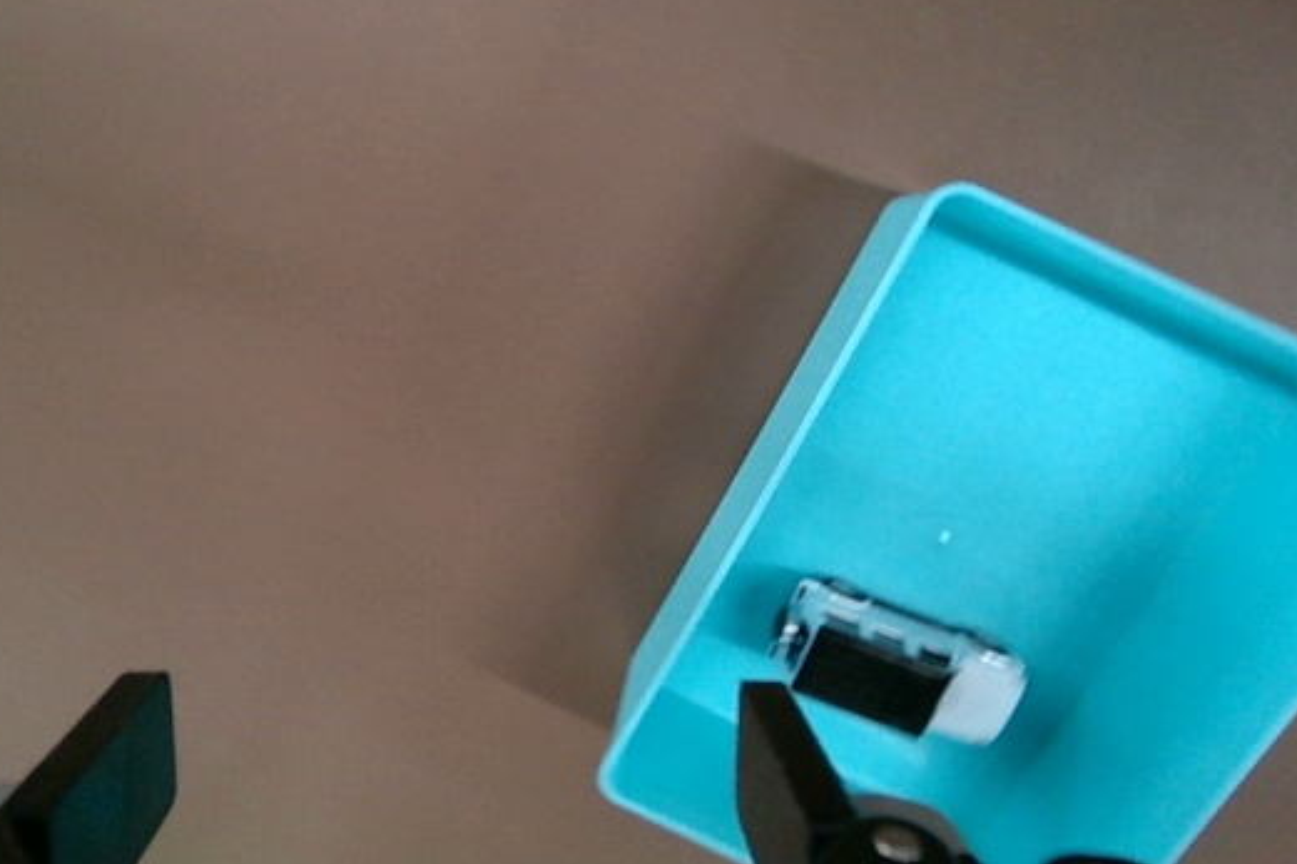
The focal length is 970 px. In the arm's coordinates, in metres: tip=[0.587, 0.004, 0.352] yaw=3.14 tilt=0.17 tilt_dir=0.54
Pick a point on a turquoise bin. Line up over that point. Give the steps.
Turquoise bin: at (1031, 439)
Going straight down, the gripper lands at: (598, 325)
Error right in the image ~ 0.223 m
Error up in the image ~ -0.056 m
Image right, in the arm's axes = (cos(yaw), sin(yaw)) = (cos(3.14), sin(3.14)) = (-1.000, 0.002)
Image up, in the arm's axes = (-sin(yaw), cos(yaw)) = (-0.002, -1.000)
Move = error right * image right + error up * image up = 0.223 * (-1.000, 0.002) + (-0.056) * (-0.002, -1.000) = (-0.223, 0.056) m
New position = tip + move = (0.587, 0.004) + (-0.223, 0.056) = (0.364, 0.060) m
Length of the move = sqrt((-0.223)**2 + 0.056**2) = 0.230 m
Lined up to begin with (within 0.02 m)? 0.230 >= 0.02, so no
